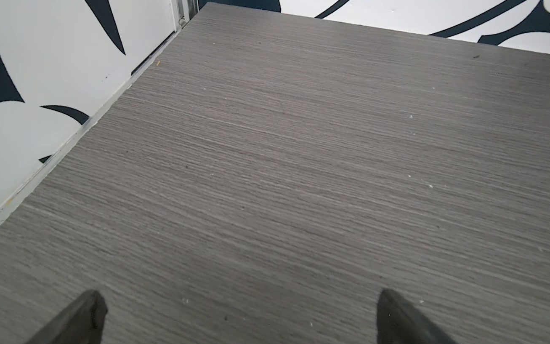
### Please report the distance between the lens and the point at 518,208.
22.7 cm

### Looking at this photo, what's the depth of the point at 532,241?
21.2 cm

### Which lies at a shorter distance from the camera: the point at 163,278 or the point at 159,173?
the point at 163,278

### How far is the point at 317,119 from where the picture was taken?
26.7 cm

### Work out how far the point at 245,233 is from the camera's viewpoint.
19.3 cm

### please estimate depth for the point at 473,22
38.6 cm

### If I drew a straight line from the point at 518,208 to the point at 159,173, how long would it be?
26.2 cm

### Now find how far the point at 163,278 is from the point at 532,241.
23.7 cm

